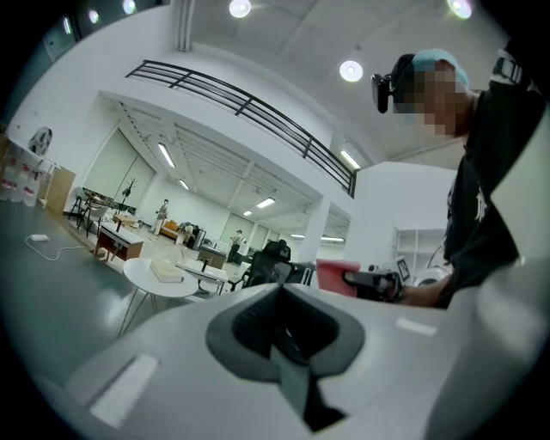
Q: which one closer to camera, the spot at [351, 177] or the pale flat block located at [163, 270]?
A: the pale flat block located at [163, 270]
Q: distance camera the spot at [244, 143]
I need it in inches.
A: 72.4 in
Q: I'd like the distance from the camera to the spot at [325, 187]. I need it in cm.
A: 252.4 cm
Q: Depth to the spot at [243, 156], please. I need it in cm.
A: 258.6 cm
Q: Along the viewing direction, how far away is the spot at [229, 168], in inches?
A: 126.0 in
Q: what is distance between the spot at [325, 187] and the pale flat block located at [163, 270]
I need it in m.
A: 2.719 m
